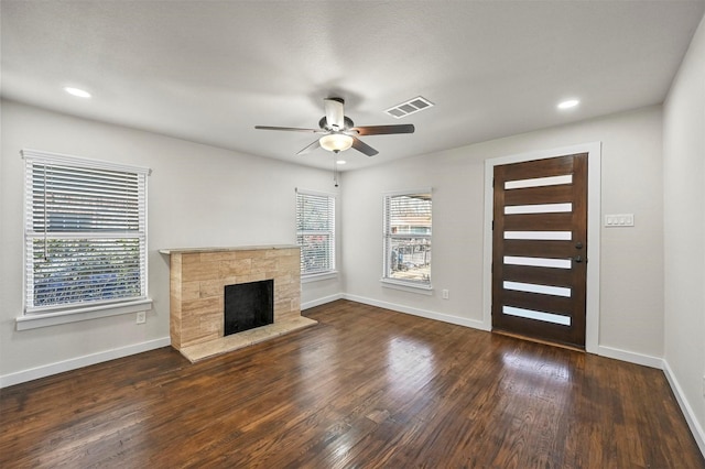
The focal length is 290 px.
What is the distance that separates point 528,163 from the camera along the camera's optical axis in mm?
3502

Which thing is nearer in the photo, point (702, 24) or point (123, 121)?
point (702, 24)

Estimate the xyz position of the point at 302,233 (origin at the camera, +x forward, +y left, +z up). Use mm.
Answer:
(5094, 895, 10)

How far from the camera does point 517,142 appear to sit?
11.8 feet

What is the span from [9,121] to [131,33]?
1935 mm

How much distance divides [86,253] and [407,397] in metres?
3.41

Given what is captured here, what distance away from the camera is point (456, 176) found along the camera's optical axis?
4152 mm

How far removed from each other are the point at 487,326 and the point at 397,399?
2122mm

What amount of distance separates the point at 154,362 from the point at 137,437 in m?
1.29

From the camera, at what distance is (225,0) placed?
147cm

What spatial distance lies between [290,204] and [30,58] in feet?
10.5

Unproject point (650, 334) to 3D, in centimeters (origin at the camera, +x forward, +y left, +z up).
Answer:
(281, -294, -98)

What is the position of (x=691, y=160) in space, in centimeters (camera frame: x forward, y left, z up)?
(196, -233, 51)

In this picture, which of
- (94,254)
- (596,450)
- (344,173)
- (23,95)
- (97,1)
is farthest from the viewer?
(344,173)

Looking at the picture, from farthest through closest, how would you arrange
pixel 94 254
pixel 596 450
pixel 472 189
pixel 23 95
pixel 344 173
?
pixel 344 173
pixel 472 189
pixel 94 254
pixel 23 95
pixel 596 450

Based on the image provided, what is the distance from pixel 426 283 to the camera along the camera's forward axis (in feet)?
14.9

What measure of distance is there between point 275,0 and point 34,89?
239 centimetres

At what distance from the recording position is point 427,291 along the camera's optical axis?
447cm

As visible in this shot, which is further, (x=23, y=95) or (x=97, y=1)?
(x=23, y=95)

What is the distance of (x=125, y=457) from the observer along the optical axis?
5.63ft

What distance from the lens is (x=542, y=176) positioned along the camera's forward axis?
3410 mm

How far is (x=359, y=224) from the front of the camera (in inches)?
214

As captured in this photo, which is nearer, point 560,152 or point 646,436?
point 646,436
